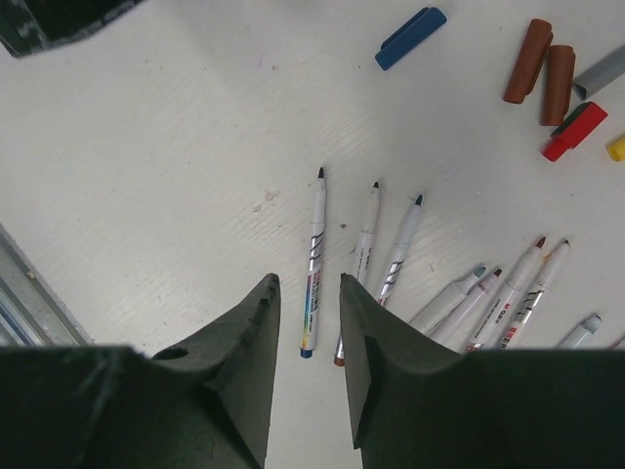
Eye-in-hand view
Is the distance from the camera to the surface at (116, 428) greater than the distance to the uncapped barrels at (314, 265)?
no
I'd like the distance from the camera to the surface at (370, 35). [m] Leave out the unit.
0.23
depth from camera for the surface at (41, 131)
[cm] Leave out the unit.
28
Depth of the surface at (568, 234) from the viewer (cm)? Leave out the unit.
23
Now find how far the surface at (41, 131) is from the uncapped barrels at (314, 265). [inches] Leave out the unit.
9
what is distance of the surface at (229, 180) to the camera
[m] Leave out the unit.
0.26
